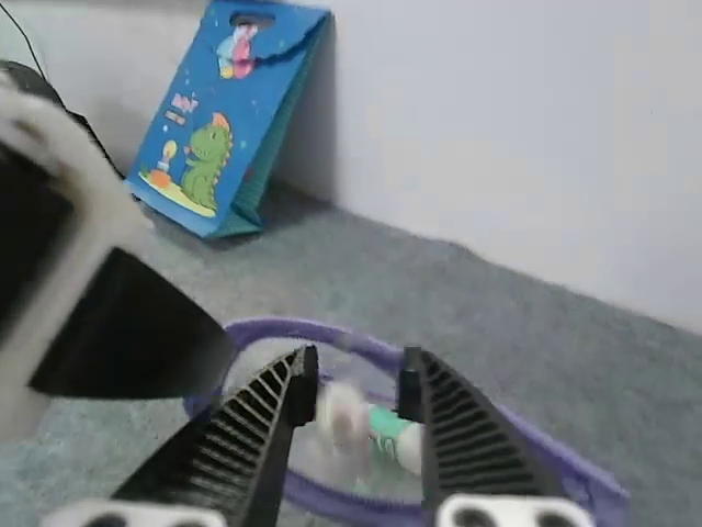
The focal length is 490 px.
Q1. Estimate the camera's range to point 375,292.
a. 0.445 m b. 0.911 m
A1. a.

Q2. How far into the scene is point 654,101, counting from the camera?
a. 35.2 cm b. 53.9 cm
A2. a.

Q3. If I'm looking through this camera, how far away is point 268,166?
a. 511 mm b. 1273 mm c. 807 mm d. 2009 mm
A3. a.

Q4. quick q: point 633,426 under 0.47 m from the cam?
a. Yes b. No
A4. a.

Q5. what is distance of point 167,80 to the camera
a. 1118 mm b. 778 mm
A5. b.

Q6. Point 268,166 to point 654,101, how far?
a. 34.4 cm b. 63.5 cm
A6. a.

